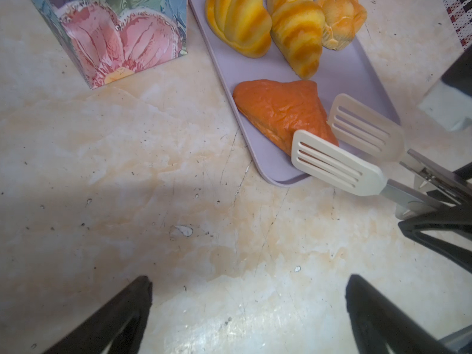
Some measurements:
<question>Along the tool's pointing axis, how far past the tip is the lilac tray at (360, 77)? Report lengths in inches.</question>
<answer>11.9</answer>
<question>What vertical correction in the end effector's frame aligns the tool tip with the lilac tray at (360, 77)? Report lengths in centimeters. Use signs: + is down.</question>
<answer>-7.0</answer>
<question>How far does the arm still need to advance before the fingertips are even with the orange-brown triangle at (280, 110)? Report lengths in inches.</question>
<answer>6.0</answer>
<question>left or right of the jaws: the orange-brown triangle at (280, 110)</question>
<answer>right</answer>
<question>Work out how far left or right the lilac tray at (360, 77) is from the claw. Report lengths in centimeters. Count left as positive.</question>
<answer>-19.2</answer>
